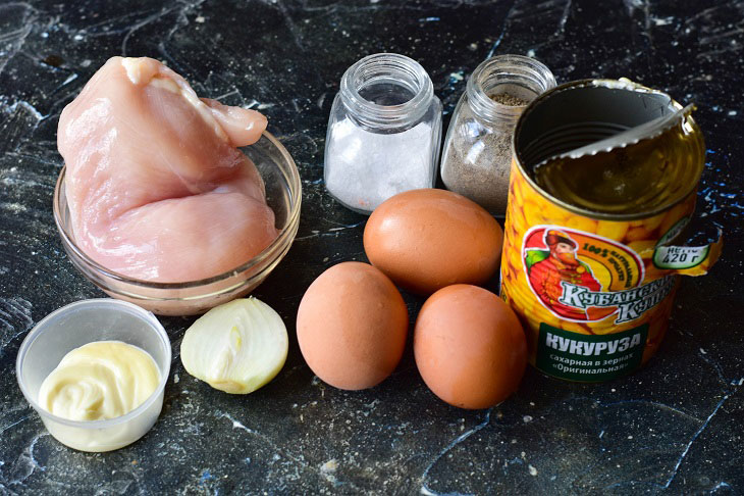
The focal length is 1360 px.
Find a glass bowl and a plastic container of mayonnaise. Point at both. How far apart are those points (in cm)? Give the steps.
Glass bowl: pixel (215, 285), depth ≈ 56.1 cm
Plastic container of mayonnaise: pixel (78, 335), depth ≈ 57.1 cm
Gap in the image plane ≈ 6.2 cm
Depth gap = 57.1 - 56.1 = 1.0 cm
Total distance = √(gap in the image plane² + depth gap²) = √(6.2² + 1.0²) = 6.3 cm
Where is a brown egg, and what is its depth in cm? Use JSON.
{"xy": [432, 240], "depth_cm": 55.4}
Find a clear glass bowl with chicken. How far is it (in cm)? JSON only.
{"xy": [170, 190], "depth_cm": 58.0}
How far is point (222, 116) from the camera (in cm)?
58.5
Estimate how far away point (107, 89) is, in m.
0.571
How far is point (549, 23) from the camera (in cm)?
70.3
